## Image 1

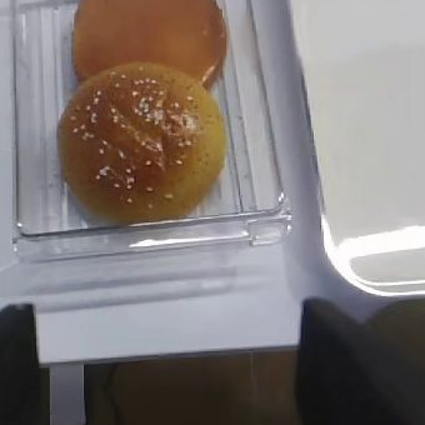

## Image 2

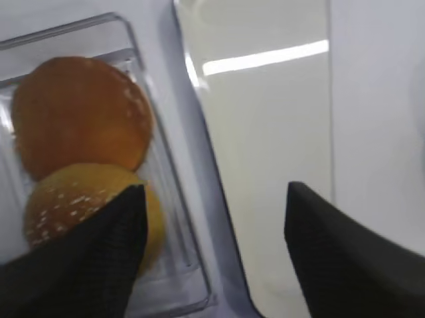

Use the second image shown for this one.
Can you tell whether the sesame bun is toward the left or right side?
left
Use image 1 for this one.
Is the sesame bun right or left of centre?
left
